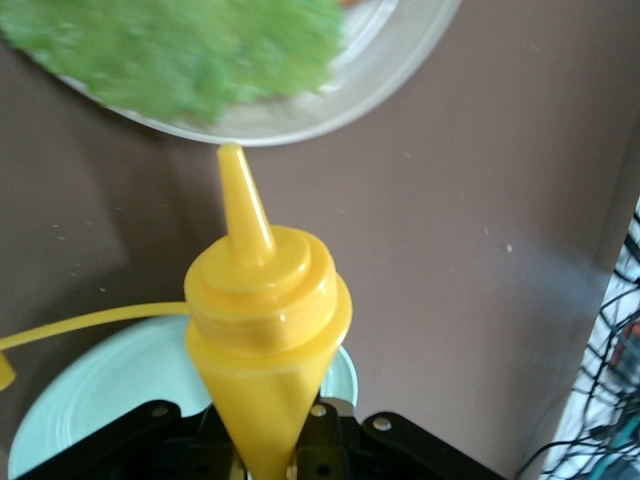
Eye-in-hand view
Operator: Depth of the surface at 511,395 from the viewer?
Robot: 0.429 meters
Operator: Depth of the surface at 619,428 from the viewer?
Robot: 0.570 meters
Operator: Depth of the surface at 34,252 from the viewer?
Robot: 0.176 meters
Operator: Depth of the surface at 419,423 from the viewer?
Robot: 0.377 meters
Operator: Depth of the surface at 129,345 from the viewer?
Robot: 0.199 meters
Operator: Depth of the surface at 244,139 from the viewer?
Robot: 0.166 meters
